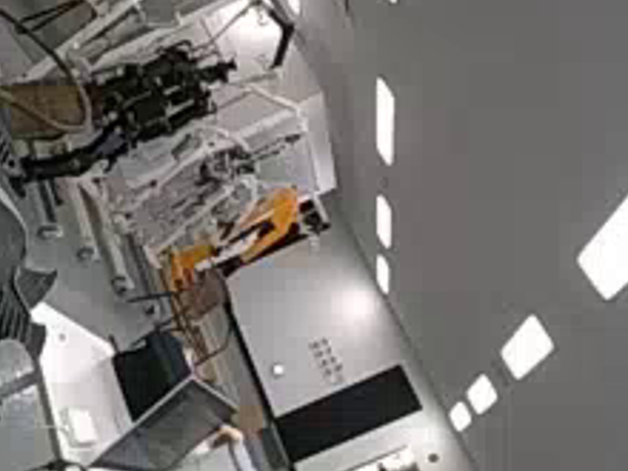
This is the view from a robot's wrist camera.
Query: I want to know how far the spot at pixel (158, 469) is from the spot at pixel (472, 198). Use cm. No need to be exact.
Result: 412 cm
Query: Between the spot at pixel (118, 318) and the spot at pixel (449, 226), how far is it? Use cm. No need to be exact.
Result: 307 cm
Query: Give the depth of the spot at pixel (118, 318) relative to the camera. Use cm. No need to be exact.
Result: 418 cm
